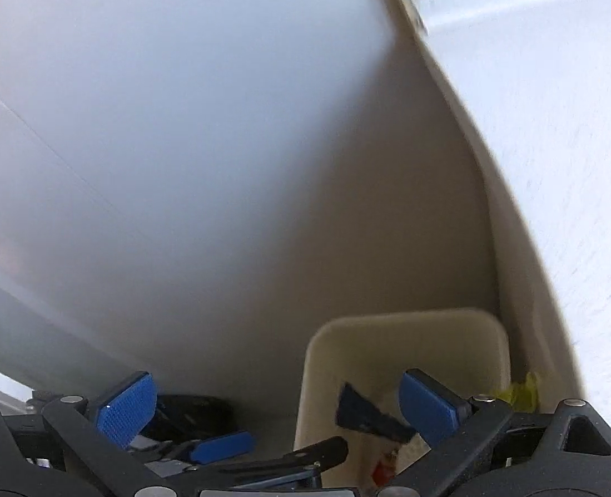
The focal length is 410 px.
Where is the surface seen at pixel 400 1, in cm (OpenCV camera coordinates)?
(6.4, -16.4, 23.6)

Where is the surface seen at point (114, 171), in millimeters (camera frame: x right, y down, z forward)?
(-172, -72, 343)

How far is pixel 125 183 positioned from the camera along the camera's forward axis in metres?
0.355

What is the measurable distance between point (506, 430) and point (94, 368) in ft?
2.475

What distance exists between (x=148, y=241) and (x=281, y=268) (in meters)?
0.147

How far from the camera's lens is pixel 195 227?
1.322ft

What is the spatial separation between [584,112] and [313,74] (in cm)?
19.2

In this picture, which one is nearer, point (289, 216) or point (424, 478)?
point (424, 478)

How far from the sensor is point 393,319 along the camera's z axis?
410 millimetres

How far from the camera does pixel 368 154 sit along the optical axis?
13.27 inches

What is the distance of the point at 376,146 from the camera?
1.081 ft

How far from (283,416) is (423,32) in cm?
79.2

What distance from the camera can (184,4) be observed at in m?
0.232

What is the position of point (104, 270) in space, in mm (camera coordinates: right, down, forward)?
(-240, 24, 454)

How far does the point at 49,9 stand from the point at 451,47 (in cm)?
26.7

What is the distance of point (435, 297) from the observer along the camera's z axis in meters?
0.491

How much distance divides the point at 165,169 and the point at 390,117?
0.640 feet

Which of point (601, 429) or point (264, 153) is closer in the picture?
point (601, 429)

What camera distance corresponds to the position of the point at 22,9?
0.209 m

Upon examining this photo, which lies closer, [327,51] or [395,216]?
[327,51]

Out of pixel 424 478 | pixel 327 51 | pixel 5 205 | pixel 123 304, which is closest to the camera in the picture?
pixel 424 478

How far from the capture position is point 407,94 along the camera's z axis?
11.44 inches

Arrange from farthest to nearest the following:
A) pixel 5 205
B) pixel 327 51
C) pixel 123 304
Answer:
1. pixel 123 304
2. pixel 5 205
3. pixel 327 51
